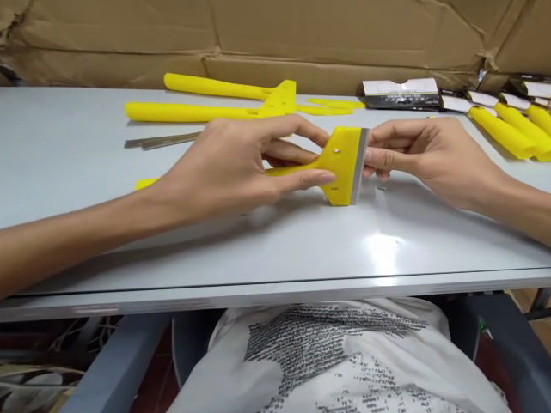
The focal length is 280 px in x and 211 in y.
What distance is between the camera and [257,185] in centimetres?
19.3

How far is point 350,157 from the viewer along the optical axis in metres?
0.209

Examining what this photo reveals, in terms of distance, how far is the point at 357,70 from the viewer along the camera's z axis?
394 millimetres

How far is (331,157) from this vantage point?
0.695 ft

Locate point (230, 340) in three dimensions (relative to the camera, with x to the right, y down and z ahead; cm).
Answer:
(-5.5, 23.7, 39.6)

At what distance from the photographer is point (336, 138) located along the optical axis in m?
0.200

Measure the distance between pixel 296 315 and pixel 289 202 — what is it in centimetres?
22.2

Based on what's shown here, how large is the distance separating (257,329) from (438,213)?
1.058ft

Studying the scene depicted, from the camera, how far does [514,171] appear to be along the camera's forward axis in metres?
0.268

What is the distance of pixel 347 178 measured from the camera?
22.9 centimetres

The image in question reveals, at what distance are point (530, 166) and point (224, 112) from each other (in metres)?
0.387

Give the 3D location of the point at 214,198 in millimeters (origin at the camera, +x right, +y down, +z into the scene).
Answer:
(-37, -7, 192)

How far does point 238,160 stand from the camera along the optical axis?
0.182 metres

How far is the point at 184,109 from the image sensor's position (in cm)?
37.3

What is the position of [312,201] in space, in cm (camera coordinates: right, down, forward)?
(3.6, -0.7, 26.4)

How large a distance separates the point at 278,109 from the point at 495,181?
0.296 meters
